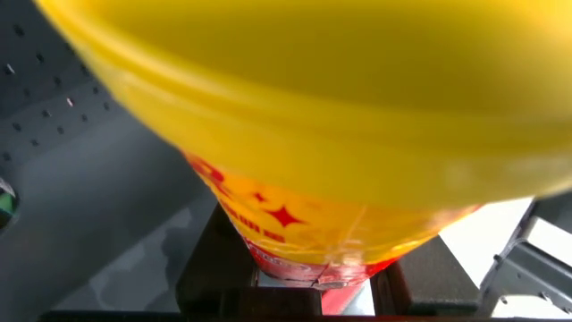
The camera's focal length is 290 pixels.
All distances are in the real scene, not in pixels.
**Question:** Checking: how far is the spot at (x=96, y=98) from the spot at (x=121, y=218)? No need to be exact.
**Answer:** 6 inches

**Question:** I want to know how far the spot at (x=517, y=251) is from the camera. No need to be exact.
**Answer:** 15 inches

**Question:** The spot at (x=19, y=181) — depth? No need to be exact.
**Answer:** 10 inches

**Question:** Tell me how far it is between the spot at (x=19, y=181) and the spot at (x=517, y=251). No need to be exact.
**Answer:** 23 inches

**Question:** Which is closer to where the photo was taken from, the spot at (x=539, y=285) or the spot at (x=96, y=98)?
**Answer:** the spot at (x=96, y=98)

